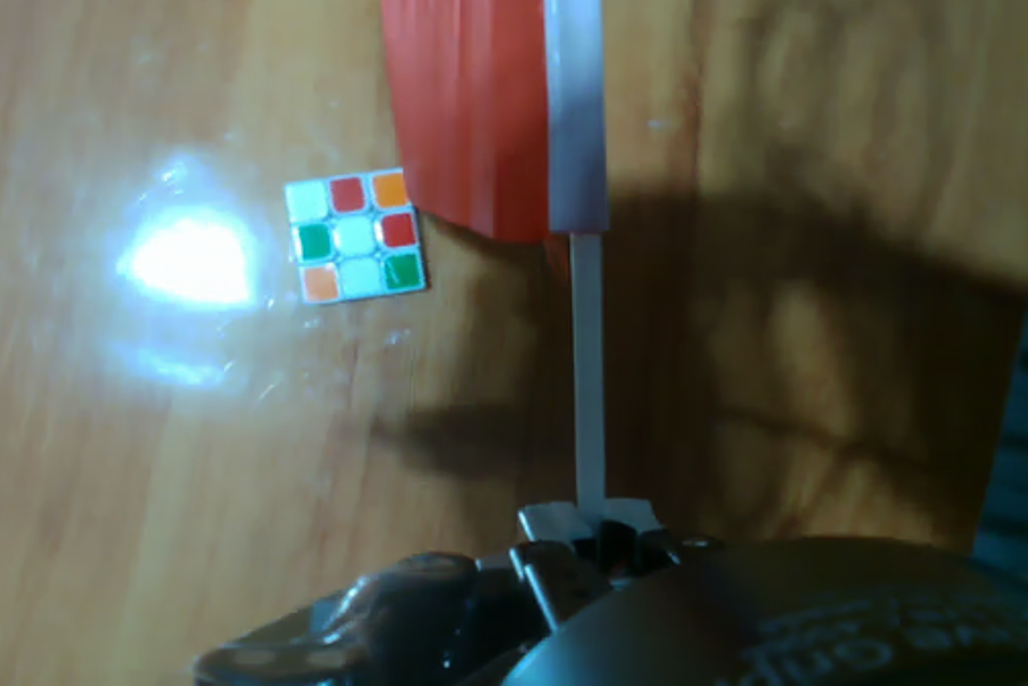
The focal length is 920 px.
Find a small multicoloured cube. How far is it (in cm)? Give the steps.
Location: (359, 257)
Edge pixels: (346, 175), (364, 297)
Size in the image = sqrt((364 - 346)^2 + (297 - 175)^2) = 123 px
True size ≈ 5.4 cm
Depth = focal length * true size / size in the image = 920 * 5.4 / 123 = 40.4 cm
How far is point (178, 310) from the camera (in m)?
0.451
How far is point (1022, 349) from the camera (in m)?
0.510
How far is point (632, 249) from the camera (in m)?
0.479
